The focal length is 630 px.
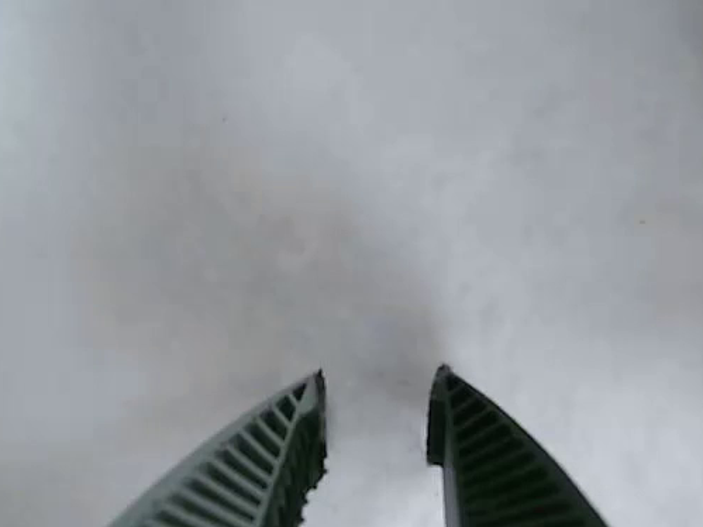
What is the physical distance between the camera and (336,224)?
13.6 centimetres

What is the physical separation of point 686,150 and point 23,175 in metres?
0.14

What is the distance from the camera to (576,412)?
0.426 feet

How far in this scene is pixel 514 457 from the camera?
0.317ft

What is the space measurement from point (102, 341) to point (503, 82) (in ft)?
0.34

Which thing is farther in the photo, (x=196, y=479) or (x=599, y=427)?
(x=599, y=427)

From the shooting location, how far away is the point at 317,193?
0.14 metres

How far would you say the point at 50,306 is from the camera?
0.14 m

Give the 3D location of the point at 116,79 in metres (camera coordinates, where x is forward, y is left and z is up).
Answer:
(0.141, 0.051, 0.040)

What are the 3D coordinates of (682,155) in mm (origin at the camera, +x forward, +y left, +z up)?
(127, -66, 21)

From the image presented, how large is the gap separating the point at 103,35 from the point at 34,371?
0.248 feet

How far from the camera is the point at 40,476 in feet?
0.47

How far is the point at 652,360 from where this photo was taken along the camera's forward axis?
12.8 centimetres

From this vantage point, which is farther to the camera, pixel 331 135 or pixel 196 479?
pixel 331 135

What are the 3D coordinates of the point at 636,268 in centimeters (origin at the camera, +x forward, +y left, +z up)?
(12.8, -5.8, -0.1)

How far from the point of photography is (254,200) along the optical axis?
138mm

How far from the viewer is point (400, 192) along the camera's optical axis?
13.4 centimetres

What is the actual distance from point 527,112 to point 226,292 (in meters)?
0.07

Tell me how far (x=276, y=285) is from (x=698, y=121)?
3.61 inches
